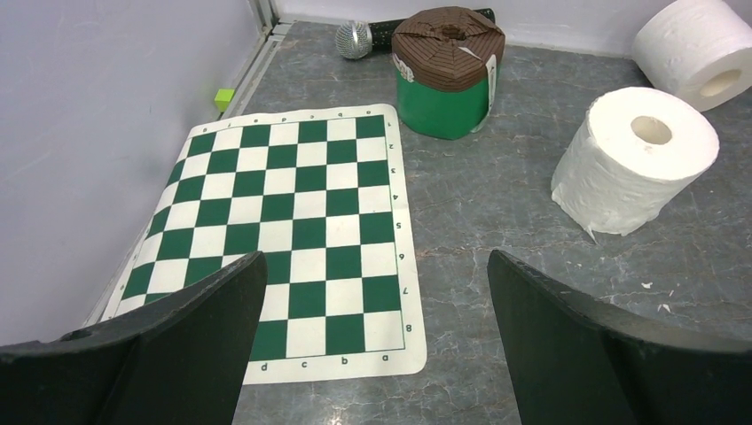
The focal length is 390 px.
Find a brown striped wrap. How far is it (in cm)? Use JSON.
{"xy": [442, 30], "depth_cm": 42.3}
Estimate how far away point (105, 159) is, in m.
0.415
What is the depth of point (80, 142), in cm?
38.1
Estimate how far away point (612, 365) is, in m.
0.071
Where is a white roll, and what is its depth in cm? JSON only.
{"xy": [643, 146], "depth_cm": 33.9}
